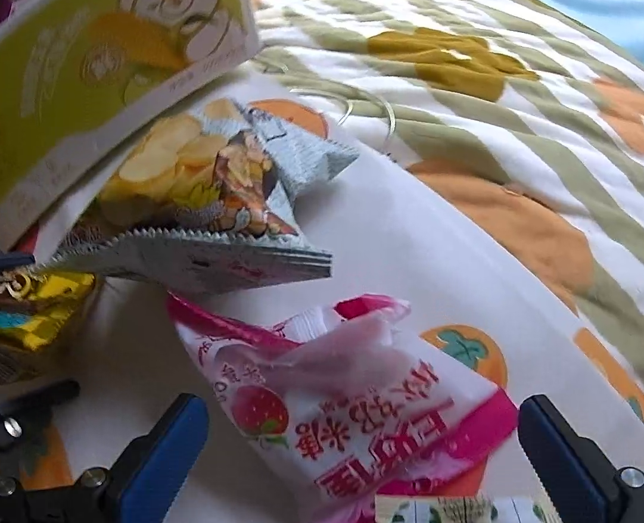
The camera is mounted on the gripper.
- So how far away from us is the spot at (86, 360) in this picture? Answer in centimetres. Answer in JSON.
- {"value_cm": 15.7}
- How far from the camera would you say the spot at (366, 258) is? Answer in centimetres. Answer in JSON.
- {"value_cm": 16.8}
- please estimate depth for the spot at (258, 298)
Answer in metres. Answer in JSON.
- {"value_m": 0.162}
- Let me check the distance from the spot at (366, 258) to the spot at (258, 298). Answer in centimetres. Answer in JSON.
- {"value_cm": 5.2}
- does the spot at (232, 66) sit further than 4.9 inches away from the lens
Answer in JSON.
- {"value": true}
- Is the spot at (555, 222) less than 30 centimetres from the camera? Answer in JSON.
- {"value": false}
